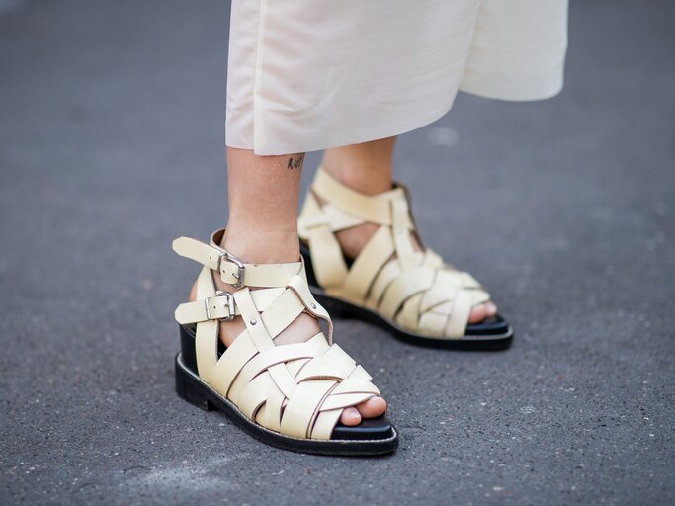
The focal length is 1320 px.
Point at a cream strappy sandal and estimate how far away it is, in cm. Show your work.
Position in the image: (268, 369)
Opposite edges: (173, 242), (361, 454)
Apparent size = sqrt((361 - 173)^2 + (454 - 242)^2) = 283 px
Physical size: about 27.0 cm
Depth = focal length * physical size / apparent size = 1320 * 27.0 / 283 = 125.9 cm
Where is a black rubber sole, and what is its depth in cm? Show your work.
Position in the image: (266, 436)
Opposite edges: (177, 388), (390, 452)
Apparent size = sqrt((390 - 177)^2 + (452 - 388)^2) = 222 px
Physical size: about 21.2 cm
Depth = focal length * physical size / apparent size = 1320 * 21.2 / 222 = 126.1 cm
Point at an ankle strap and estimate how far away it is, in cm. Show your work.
Position in the image: (235, 265)
Opposite edges: (172, 245), (289, 280)
Apparent size = sqrt((289 - 172)^2 + (280 - 245)^2) = 122 px
Physical size: about 11.7 cm
Depth = focal length * physical size / apparent size = 1320 * 11.7 / 122 = 126.6 cm
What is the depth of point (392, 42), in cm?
123.0
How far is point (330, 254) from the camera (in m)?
1.49
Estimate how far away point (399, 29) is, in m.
1.23
